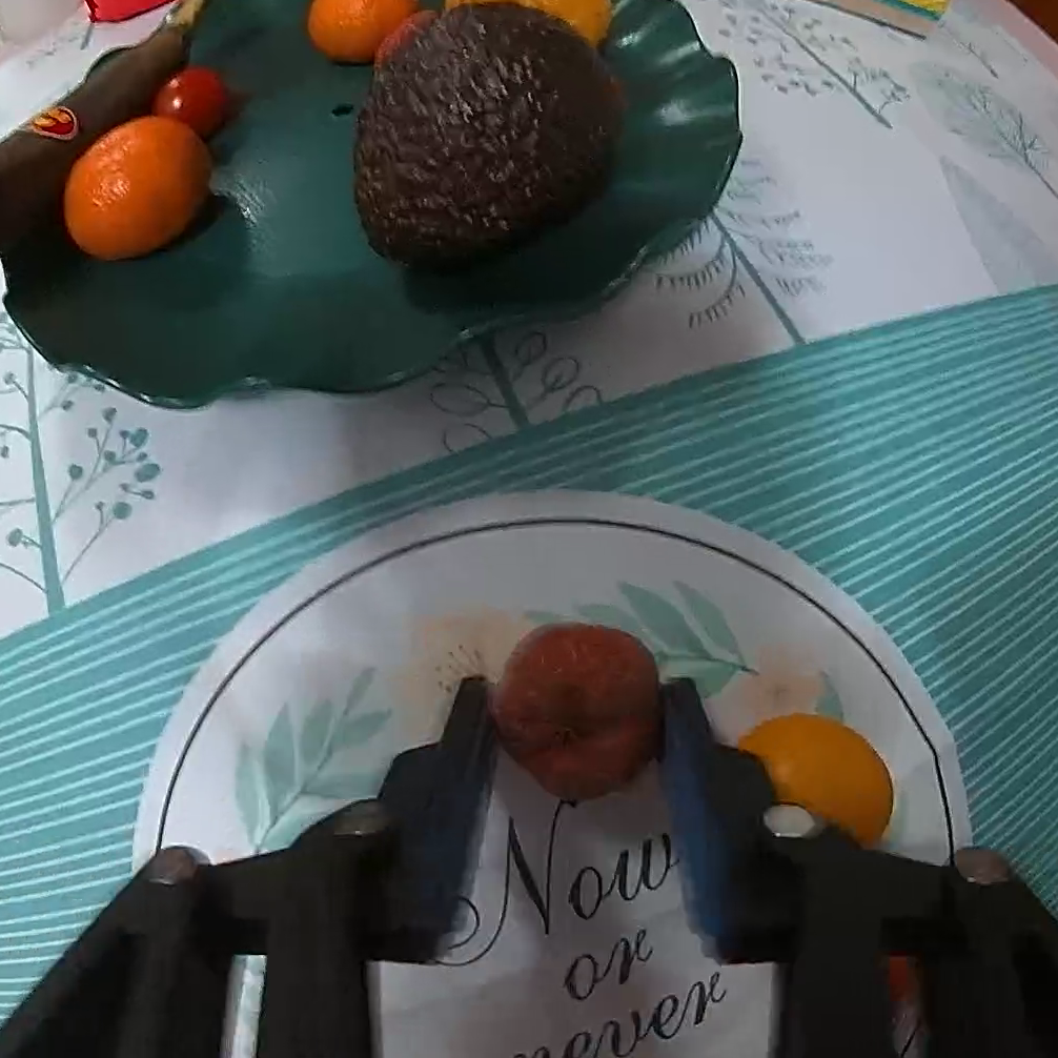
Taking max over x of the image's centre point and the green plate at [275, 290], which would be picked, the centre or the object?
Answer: the centre
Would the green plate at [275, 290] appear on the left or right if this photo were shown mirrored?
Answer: right
